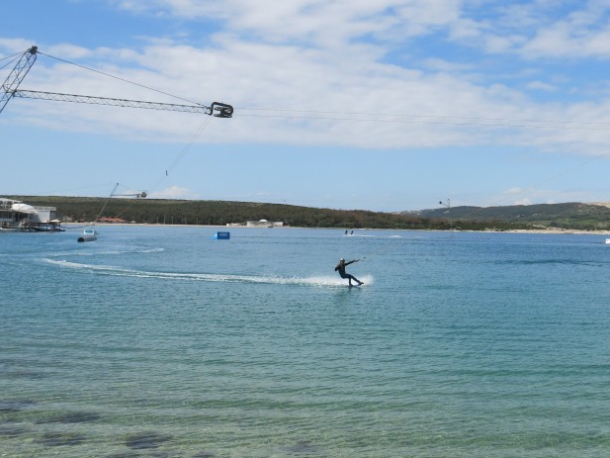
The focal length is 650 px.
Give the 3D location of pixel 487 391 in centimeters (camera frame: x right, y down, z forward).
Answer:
(472, 419, 1686)

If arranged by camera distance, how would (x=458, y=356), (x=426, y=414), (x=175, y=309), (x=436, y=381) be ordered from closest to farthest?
(x=426, y=414)
(x=436, y=381)
(x=458, y=356)
(x=175, y=309)

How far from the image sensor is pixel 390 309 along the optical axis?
33.4m

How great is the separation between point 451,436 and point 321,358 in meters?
7.59

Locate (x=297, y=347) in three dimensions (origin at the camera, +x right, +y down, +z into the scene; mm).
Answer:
(-269, 4033, 22171)

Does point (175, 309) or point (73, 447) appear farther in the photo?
point (175, 309)

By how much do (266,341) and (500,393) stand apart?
9.16 m

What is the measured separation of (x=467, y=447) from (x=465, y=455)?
1.38ft

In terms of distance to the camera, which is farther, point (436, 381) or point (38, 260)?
point (38, 260)

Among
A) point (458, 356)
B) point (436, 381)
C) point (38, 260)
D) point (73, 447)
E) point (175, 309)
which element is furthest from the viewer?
point (38, 260)

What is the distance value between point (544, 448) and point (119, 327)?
17886mm

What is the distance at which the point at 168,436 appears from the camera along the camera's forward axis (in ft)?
42.2

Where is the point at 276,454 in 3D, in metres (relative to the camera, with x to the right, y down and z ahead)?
(-0.53, 4.15, 12.01)

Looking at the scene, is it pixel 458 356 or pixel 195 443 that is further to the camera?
pixel 458 356

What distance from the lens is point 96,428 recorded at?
13194mm

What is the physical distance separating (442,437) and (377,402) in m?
2.60

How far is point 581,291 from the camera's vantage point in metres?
44.9

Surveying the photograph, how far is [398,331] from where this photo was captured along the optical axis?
26.0 meters

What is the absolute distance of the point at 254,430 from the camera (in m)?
13.4

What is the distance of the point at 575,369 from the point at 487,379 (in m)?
3.29

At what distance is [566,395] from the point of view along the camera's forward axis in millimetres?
16509

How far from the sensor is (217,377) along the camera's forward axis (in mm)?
17663

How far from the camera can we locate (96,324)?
86.6 ft
